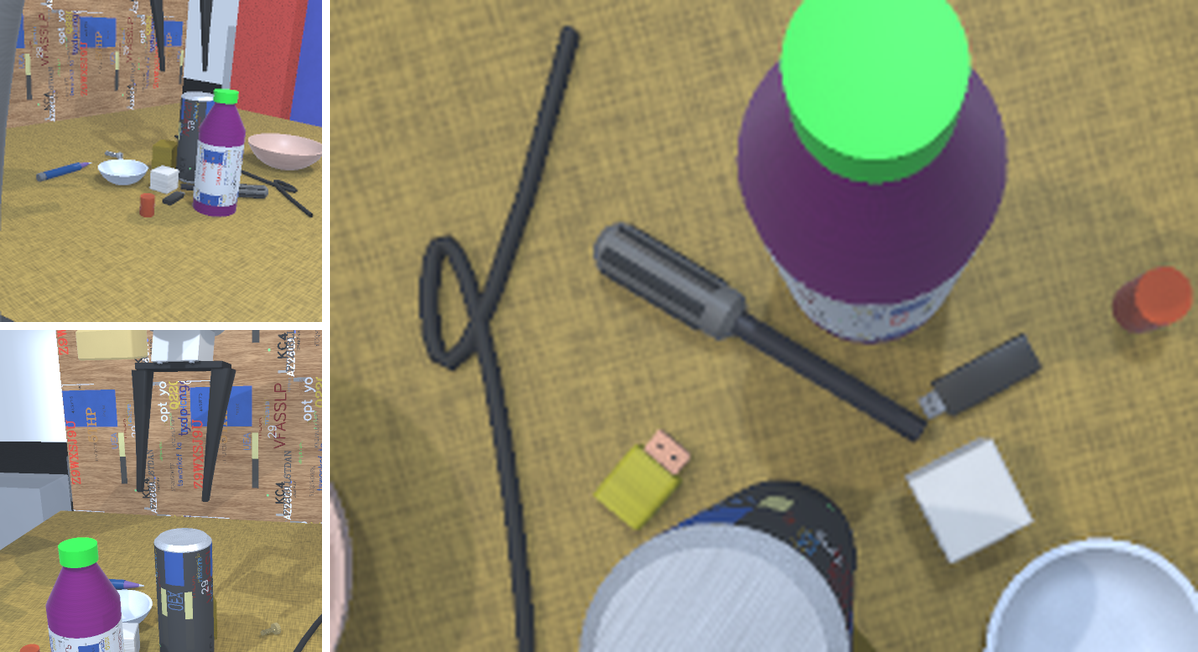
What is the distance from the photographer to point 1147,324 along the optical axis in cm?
25.9

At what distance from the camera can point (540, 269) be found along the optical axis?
0.31 meters

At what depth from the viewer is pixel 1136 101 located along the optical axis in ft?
0.94

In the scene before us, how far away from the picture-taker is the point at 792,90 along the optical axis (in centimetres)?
13.9
